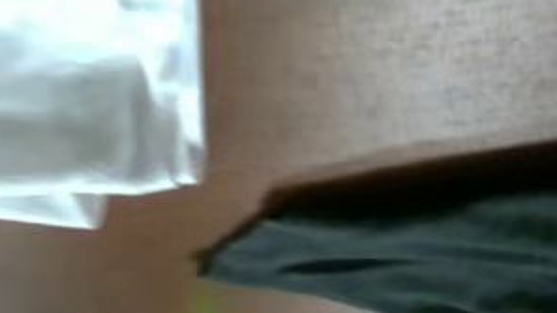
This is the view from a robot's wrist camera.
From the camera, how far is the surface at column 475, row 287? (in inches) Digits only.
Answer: 9.0
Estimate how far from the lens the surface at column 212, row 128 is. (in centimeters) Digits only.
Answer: 15.8
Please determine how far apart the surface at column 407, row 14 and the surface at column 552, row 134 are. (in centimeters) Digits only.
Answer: 6.8
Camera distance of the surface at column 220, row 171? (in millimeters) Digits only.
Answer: 175
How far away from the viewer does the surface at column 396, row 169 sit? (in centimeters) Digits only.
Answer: 18.4
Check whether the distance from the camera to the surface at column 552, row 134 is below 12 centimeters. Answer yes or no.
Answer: no
